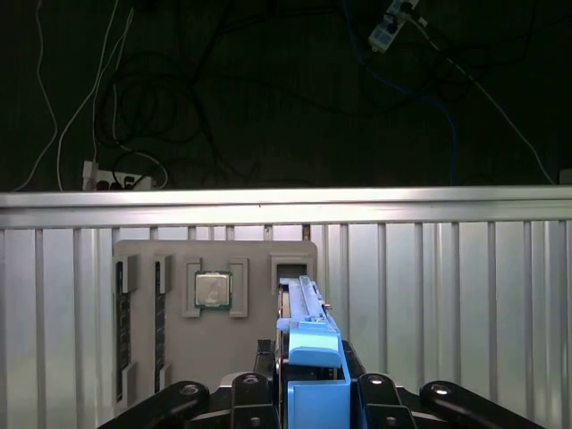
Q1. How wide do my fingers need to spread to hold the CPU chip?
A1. 3.5 cm.

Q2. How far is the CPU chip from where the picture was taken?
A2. 34.8 cm.

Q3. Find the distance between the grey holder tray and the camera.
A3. 35.7 cm.

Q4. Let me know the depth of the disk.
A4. 12.1 cm.

